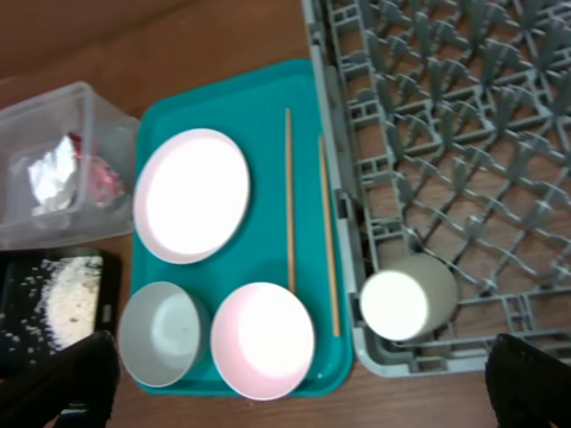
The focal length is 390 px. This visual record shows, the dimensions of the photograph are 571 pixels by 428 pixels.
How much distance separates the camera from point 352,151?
43.3 cm

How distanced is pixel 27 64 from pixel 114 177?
43.6 centimetres

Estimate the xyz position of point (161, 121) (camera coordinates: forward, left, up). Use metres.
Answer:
(0.600, 0.190, 0.142)

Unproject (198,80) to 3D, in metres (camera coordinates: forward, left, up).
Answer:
(0.595, 0.133, 0.205)

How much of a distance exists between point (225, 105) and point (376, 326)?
0.384 meters

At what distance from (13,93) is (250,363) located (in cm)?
73.7

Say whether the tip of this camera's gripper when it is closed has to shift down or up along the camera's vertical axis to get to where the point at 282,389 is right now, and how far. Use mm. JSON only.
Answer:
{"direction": "down", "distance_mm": 146}

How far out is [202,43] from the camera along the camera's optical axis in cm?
60.8

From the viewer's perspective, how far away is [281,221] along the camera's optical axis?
1.580 ft

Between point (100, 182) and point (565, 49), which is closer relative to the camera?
point (565, 49)

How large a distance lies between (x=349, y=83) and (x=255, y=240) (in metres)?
0.231

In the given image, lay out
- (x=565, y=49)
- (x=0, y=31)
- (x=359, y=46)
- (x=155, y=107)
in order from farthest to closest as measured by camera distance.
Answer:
(x=0, y=31) → (x=155, y=107) → (x=359, y=46) → (x=565, y=49)

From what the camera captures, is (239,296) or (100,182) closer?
(239,296)

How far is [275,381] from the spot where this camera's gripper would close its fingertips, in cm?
35.3

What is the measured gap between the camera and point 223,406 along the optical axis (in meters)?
0.464

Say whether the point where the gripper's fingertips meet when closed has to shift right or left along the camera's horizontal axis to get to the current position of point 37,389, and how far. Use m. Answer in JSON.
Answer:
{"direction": "left", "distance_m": 0.047}

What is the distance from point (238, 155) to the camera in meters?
0.506

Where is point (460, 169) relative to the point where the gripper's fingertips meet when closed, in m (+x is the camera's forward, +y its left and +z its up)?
(0.237, -0.151, 0.074)

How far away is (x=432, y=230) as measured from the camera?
0.406m

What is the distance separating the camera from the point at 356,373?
41.1 centimetres

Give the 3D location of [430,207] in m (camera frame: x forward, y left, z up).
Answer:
(0.396, -0.151, 0.007)

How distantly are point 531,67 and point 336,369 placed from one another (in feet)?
1.248

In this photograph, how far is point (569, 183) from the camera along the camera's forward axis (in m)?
0.359

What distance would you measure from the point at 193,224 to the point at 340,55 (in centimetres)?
29.5

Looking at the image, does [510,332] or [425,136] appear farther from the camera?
[425,136]

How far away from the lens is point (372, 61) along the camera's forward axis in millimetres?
443

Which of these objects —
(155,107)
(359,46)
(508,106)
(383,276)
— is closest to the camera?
(383,276)
